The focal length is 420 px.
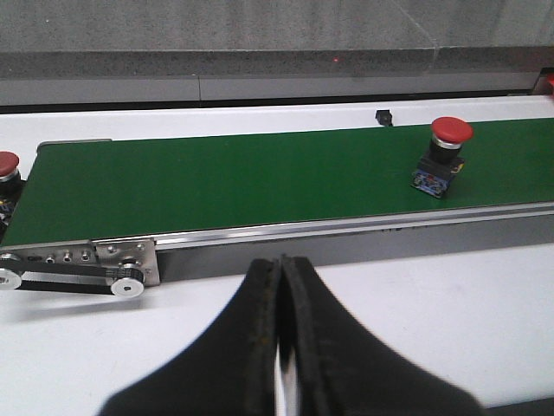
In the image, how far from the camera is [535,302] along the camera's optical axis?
429 millimetres

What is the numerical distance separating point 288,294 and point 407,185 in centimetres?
37.3

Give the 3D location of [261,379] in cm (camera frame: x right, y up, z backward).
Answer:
(-0.2, -2.8, -6.4)

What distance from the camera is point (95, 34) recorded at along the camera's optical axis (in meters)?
0.626

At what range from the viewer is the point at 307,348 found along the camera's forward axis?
0.074 m

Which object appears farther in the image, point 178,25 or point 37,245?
point 178,25

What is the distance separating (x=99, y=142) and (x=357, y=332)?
1.508ft

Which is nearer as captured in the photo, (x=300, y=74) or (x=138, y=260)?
(x=138, y=260)

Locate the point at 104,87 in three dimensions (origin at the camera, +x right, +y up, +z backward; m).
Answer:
(-0.257, 0.151, -0.633)

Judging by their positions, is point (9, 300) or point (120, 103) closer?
point (9, 300)

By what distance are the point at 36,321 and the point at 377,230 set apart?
0.331 m

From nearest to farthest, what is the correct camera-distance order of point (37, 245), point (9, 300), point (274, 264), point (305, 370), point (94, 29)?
point (305, 370)
point (274, 264)
point (37, 245)
point (9, 300)
point (94, 29)

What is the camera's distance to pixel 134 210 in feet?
1.324

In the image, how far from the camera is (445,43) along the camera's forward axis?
0.672 metres

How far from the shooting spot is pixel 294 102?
700 millimetres

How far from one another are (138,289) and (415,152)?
333mm

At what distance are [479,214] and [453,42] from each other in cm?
36.5

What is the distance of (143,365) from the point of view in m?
0.362

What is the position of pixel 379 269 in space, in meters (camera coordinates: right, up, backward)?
(0.108, -0.085, -0.452)

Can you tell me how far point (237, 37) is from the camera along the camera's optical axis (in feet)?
2.131

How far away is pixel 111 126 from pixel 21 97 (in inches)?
5.49

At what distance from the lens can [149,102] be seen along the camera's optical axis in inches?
26.11

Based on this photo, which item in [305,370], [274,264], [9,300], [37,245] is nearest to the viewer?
[305,370]
